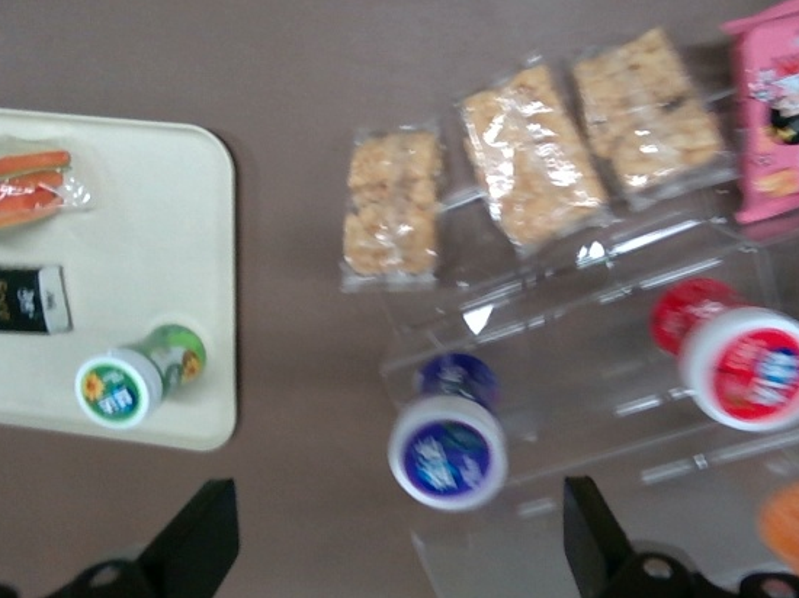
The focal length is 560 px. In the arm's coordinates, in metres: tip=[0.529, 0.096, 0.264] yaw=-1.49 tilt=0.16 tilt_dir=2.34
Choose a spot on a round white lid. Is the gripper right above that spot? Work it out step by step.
Round white lid: at (119, 388)
Where the gripper would land: (473, 279)
Error right in the image ≈ -0.245 m
Error up in the image ≈ -0.062 m
Image right, in the arm's axes = (cos(yaw), sin(yaw)) = (cos(-1.49), sin(-1.49)) = (0.081, -0.997)
Image up, in the arm's axes = (-sin(yaw), cos(yaw)) = (0.997, 0.081)
Move = error right × image right + error up × image up = -0.245 × (0.081, -0.997) + (-0.062) × (0.997, 0.081) = (-0.082, 0.239) m
New position = tip + move = (0.529, 0.096) + (-0.082, 0.239) = (0.447, 0.335) m
Distance to move = √((-0.082)² + 0.239²) = 0.253 m
Lined up (within 0.02 m)? 0.253 ≥ 0.02, so no
